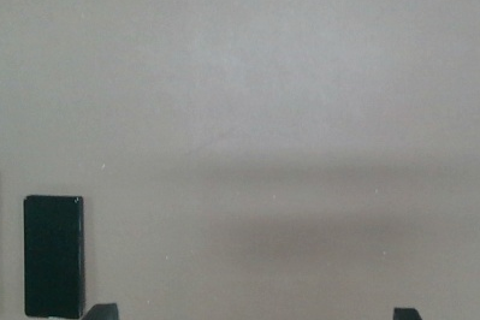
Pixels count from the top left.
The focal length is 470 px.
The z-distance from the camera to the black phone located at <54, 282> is 58.3 centimetres.
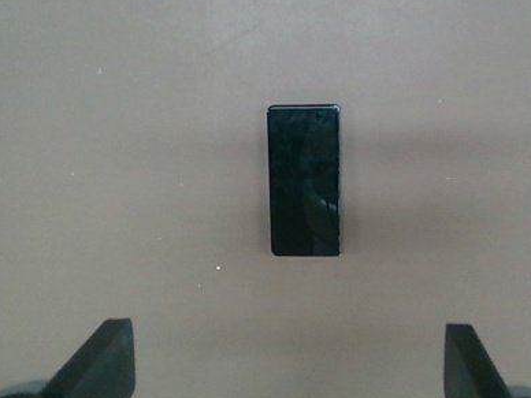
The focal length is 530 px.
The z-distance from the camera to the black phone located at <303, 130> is 53.0 centimetres.
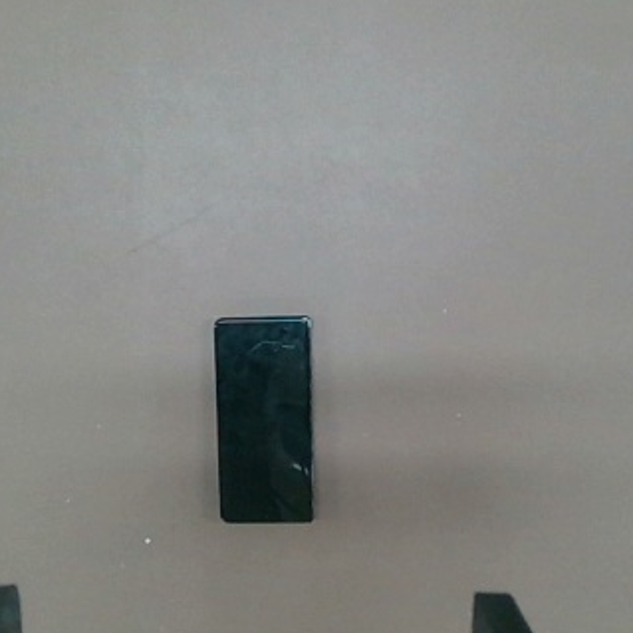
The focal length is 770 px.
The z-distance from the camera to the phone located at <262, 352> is 57.4 centimetres.
